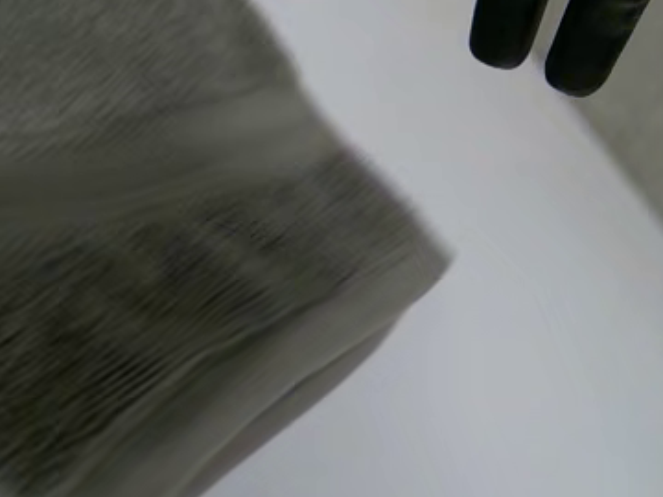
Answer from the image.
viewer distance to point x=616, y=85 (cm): 61.1
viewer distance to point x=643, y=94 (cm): 60.5
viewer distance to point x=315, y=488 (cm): 25.4
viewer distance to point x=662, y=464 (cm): 43.2
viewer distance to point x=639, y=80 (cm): 60.2
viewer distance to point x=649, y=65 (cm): 59.5
